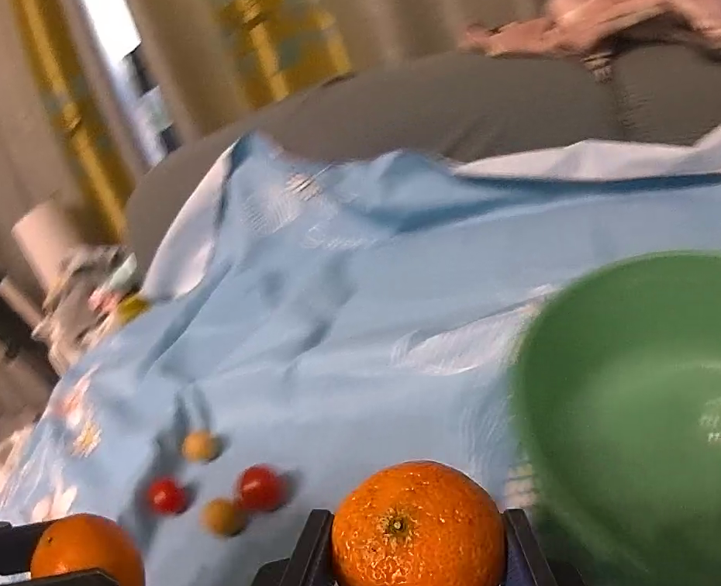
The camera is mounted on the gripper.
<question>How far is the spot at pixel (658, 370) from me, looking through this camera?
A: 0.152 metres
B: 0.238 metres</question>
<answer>B</answer>
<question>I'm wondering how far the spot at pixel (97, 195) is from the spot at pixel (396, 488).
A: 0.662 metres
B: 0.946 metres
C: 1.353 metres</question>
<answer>C</answer>
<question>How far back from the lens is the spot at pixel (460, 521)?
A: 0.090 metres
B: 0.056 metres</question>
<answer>A</answer>
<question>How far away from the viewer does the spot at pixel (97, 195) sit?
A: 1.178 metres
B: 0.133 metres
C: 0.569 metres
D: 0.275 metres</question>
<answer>A</answer>
